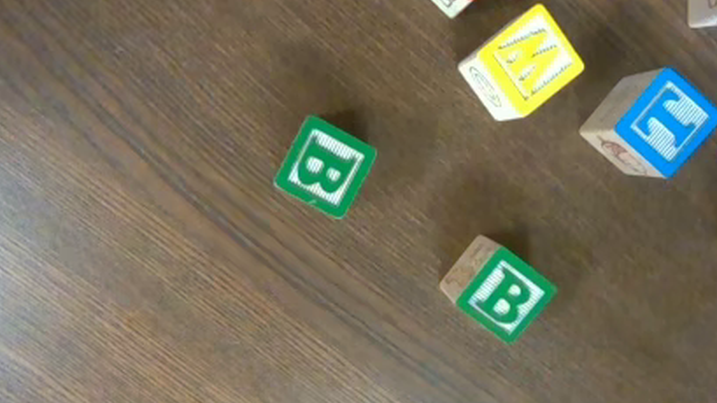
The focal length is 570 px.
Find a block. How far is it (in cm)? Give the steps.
Location: (654, 120)
Edge pixels: (612, 89), (688, 157)
Apparent size = sqrt((688 - 612)**2 + (157 - 89)**2) = 102 px
Actual size ~ 4.0 cm
Depth = focal length * actual size / apparent size = 570 * 4.0 / 102 = 22.4 cm
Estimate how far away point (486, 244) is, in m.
0.234
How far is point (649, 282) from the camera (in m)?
0.255
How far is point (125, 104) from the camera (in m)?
0.238
